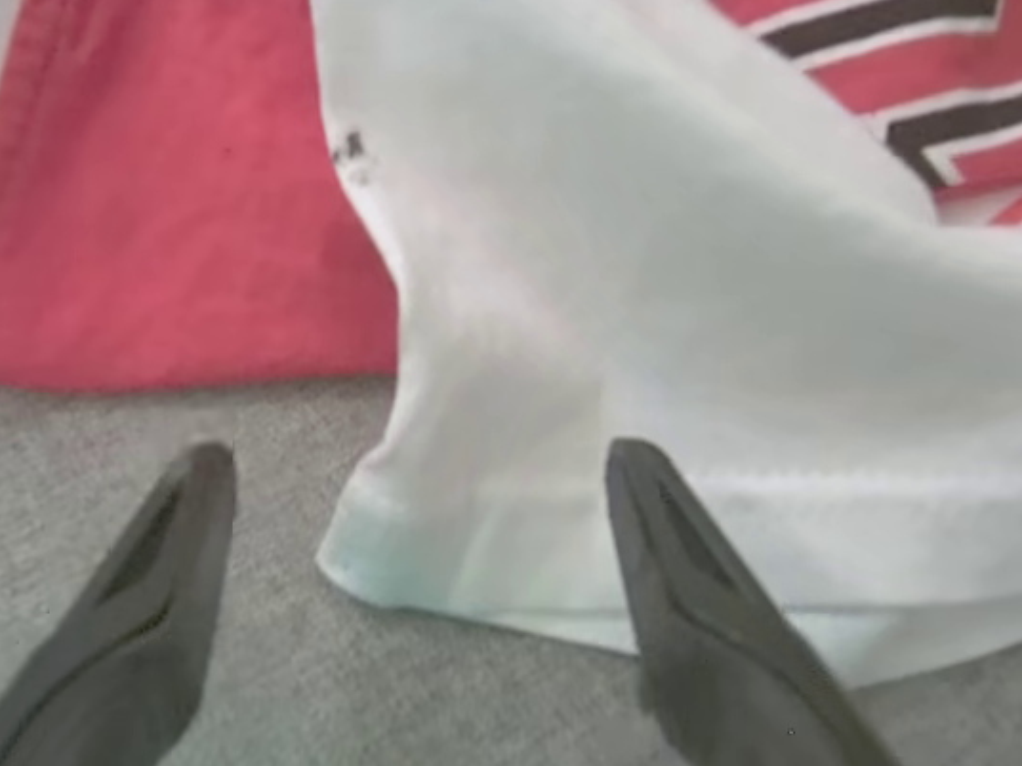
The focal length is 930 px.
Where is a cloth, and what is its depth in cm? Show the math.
Location: (944, 408)
Edge pixels: (426, 608), (801, 77)
Apparent span = sqrt((801 - 426)**2 + (608 - 77)**2) = 650 px
Actual span ~ 8.1 cm
Depth = focal length * actual span / apparent span = 930 * 8.1 / 650 = 11.6 cm
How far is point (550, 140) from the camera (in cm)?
10.8
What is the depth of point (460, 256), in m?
0.114
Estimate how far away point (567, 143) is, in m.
0.108
